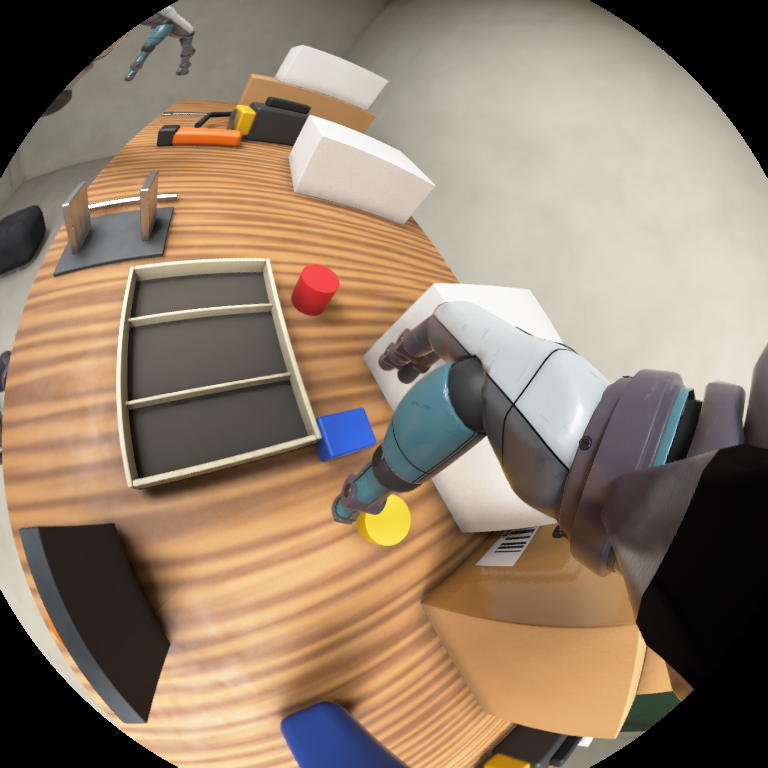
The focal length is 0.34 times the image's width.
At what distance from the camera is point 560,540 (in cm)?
23.5

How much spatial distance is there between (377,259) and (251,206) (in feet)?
0.951

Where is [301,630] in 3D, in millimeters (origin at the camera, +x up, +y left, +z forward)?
(-251, 84, 174)

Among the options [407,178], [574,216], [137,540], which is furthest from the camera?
[574,216]

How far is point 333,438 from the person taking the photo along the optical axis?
26.0 centimetres

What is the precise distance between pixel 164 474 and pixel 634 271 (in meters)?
1.093

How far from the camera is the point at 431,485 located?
0.342 m

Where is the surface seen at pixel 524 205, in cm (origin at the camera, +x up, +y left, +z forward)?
(65.6, -51.6, 71.0)

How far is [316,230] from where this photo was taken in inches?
17.80

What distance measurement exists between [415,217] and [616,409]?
1346 mm

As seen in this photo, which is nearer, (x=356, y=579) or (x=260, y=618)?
(x=260, y=618)

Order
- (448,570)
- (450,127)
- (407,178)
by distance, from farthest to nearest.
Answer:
(450,127), (407,178), (448,570)

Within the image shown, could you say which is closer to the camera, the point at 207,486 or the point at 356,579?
the point at 207,486

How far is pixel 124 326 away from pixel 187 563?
0.805 feet

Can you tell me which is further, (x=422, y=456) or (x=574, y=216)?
(x=574, y=216)

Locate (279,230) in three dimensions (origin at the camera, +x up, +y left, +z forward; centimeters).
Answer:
(28.1, 19.1, 39.7)

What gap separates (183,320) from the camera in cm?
23.9

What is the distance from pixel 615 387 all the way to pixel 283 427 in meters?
0.274

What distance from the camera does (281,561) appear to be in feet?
0.670

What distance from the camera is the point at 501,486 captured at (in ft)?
0.866

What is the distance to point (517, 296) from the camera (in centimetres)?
42.6

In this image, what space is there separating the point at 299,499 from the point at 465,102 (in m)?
1.604

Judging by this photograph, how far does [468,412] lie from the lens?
9.2 centimetres
